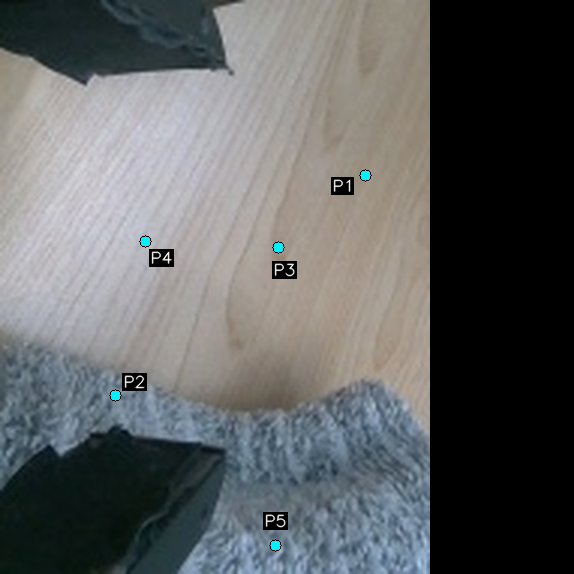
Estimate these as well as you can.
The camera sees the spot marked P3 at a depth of 224 millimetres.
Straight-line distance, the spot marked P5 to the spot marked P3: 99 millimetres.
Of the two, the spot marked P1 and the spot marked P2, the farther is the spot marked P1.
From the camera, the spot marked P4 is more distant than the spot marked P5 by 44 millimetres.
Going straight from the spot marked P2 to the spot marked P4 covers 53 millimetres.
